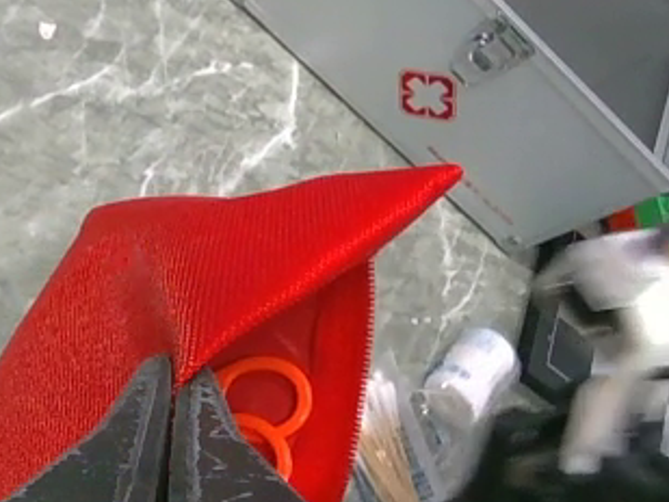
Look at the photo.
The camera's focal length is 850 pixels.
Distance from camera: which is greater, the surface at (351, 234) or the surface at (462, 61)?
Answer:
The surface at (462, 61)
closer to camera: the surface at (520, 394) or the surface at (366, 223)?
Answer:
The surface at (366, 223)
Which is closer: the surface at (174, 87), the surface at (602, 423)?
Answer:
The surface at (602, 423)
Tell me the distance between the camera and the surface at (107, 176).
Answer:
0.407 meters
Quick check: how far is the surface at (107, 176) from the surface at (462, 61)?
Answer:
0.198 meters
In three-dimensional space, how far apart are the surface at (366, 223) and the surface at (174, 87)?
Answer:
0.299 meters
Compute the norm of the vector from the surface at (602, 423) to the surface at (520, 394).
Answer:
0.238 meters
